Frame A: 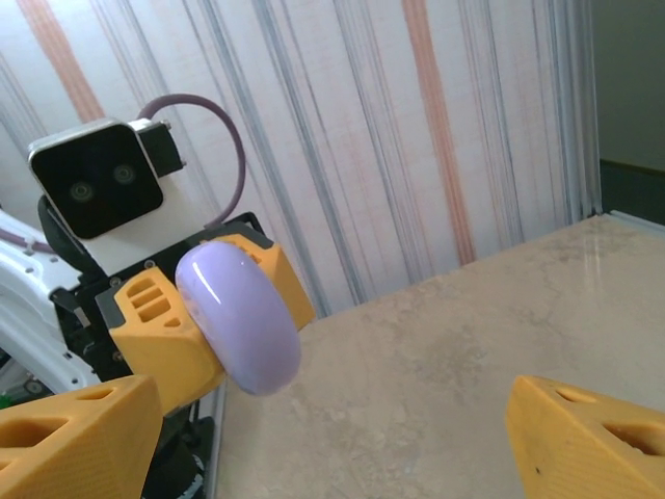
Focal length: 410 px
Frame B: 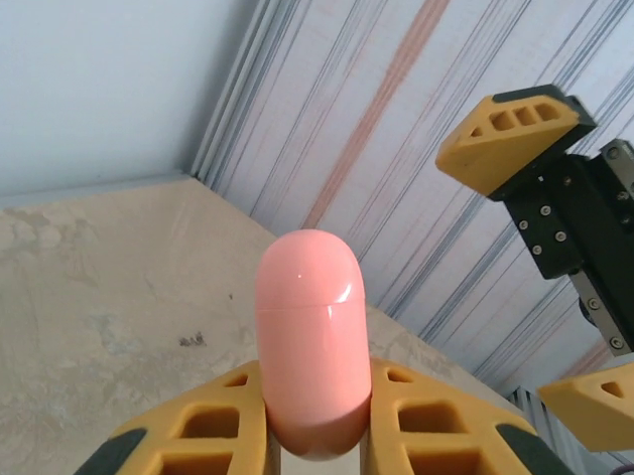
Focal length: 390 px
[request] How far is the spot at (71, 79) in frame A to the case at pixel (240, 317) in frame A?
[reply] about 66.7 cm
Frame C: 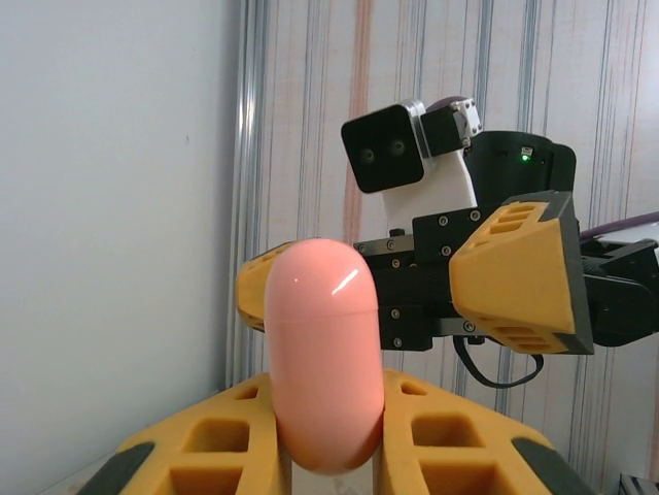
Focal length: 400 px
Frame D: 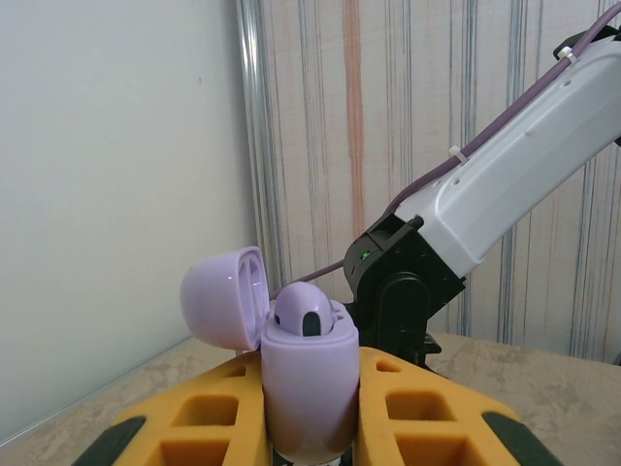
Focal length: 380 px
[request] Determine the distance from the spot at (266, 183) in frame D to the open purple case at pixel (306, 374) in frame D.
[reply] about 89.7 cm
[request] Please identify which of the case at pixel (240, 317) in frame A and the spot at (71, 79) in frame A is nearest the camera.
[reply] the case at pixel (240, 317) in frame A
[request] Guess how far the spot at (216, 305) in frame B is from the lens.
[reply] about 48.6 cm
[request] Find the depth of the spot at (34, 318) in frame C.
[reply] about 56.9 cm
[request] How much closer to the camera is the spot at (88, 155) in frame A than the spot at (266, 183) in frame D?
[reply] 78.4 cm
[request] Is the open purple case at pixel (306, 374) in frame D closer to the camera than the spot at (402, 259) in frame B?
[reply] yes
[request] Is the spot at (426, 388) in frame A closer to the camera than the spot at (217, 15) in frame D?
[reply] yes
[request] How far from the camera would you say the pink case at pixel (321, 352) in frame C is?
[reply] about 6.5 cm
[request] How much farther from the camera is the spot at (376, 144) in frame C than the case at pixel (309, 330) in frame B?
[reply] 14.2 cm
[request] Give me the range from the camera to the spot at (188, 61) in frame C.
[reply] about 78.1 cm
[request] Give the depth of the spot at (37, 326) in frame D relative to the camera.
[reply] about 60.3 cm
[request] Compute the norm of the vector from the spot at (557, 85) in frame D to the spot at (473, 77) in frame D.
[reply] about 47.1 cm
